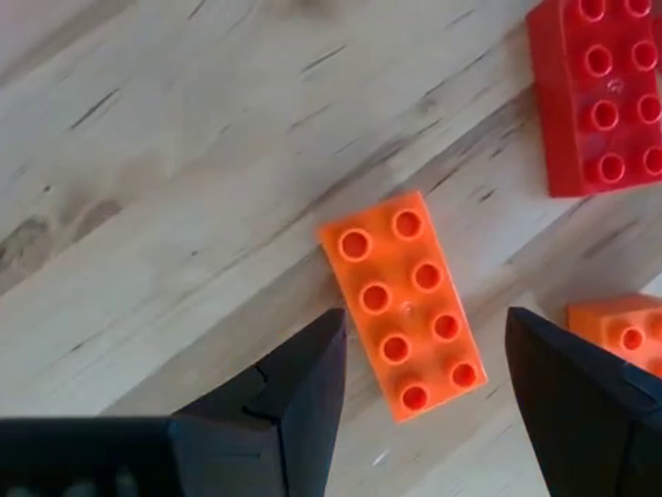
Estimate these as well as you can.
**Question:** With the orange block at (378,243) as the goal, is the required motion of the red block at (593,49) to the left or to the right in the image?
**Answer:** Left

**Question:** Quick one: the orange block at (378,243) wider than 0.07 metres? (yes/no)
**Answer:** No

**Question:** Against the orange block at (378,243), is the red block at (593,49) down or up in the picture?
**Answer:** Up

